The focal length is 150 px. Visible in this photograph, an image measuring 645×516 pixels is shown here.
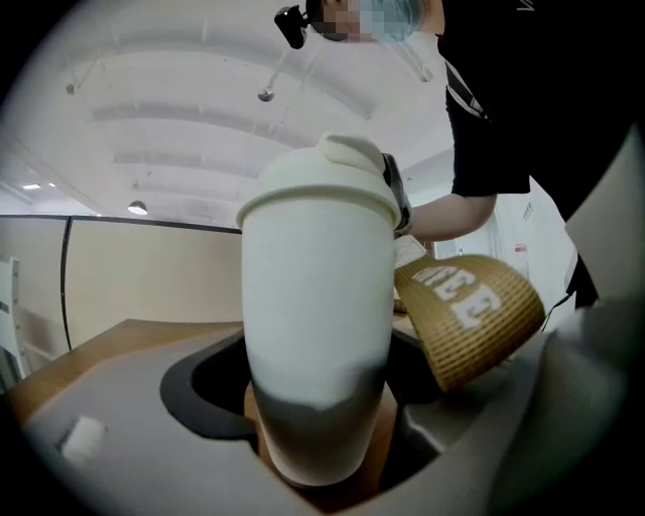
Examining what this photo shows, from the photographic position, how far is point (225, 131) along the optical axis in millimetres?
2230

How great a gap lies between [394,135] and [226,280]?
2.88 metres

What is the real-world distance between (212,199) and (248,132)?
2.62 meters

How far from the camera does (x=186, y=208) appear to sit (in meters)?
3.99

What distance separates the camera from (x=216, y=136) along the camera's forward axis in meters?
2.28

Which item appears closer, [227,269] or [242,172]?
[227,269]

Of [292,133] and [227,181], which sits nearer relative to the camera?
[292,133]

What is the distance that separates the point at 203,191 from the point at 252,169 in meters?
1.76

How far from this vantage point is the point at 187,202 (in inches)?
148.24

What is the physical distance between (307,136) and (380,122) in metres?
1.48

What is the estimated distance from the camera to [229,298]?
0.39 meters

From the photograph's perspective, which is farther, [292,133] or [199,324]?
[292,133]

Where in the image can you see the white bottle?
(316, 301)

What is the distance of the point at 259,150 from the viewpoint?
2.89m

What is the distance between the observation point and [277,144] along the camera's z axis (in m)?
2.83

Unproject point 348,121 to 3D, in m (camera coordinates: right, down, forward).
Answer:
(0.507, -2.567, 2.308)

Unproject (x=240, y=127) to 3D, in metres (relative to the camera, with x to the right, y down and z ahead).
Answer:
(-1.587, -2.536, 2.243)

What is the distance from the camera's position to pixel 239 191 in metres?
4.06
